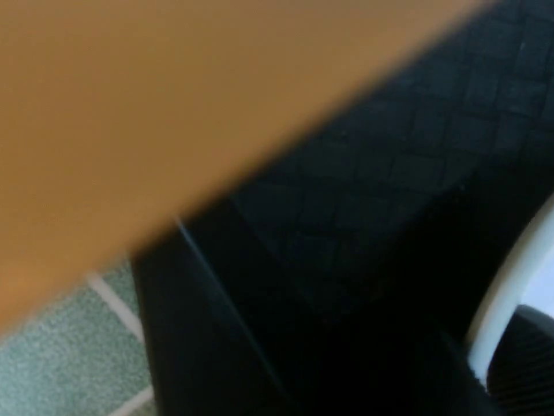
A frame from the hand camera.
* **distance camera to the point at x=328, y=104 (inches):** 4.0
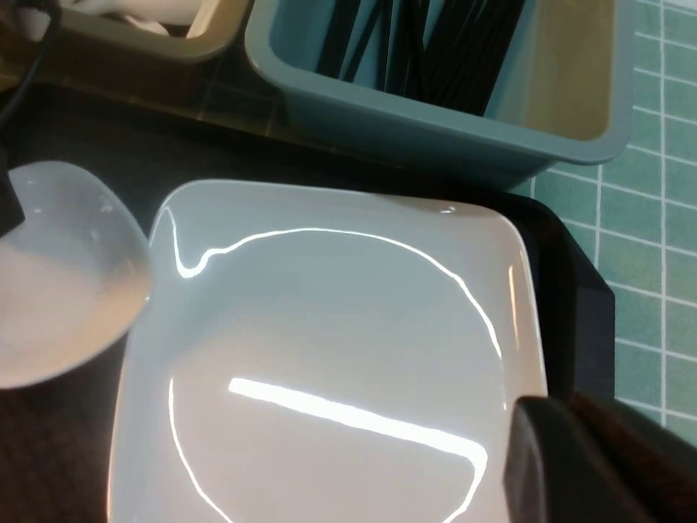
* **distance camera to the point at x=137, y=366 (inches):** 13.9
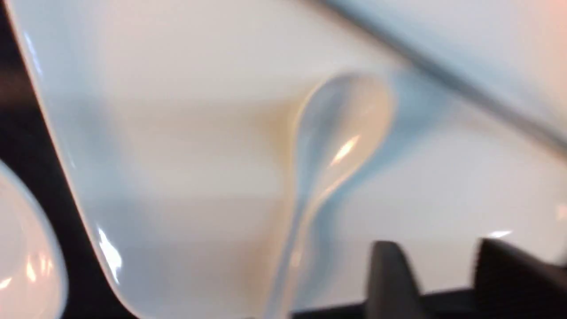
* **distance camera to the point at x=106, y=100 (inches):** 6.7
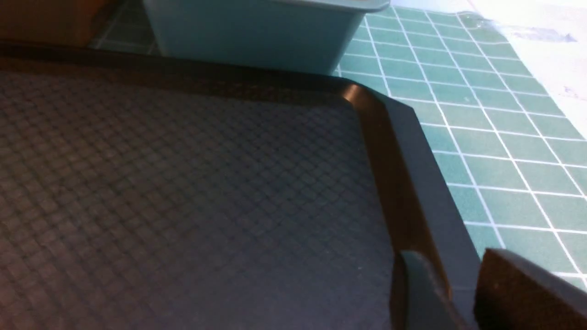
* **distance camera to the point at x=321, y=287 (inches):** 9.4
